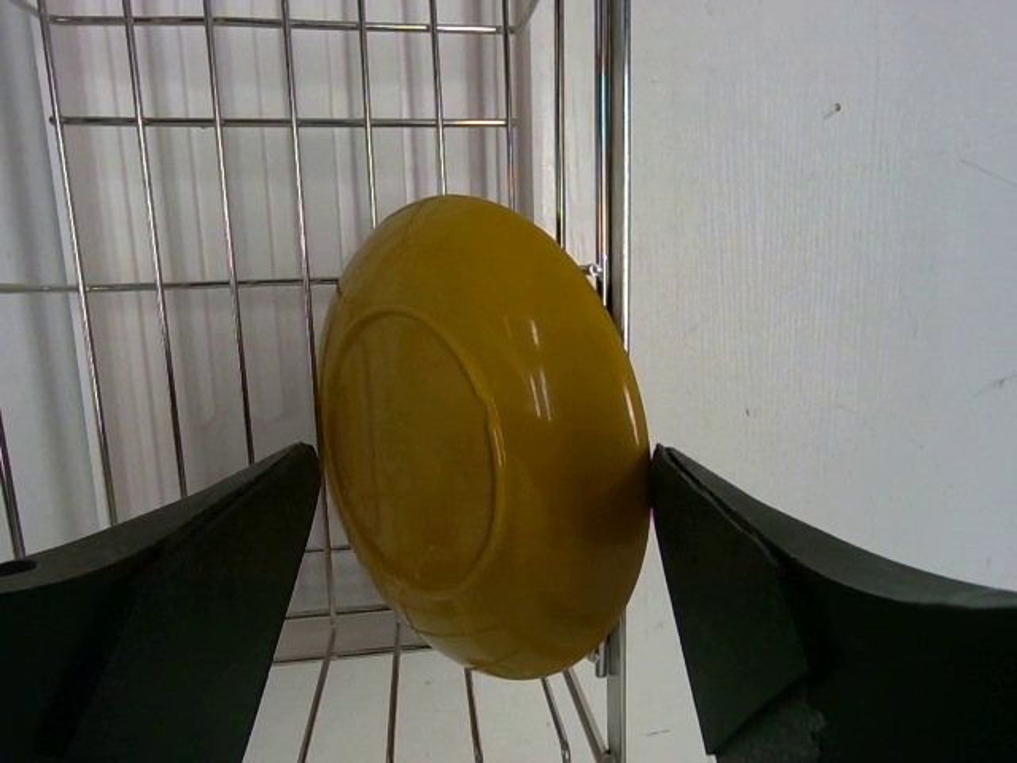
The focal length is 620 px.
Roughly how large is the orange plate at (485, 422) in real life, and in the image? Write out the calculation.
Real size: about 13.4 cm
Edges: (408, 207), (561, 668)
Apparent size = sqrt((561 - 408)^2 + (668 - 207)^2) = 486 px
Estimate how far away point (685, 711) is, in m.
0.34
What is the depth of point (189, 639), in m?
0.09
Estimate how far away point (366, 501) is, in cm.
19.8
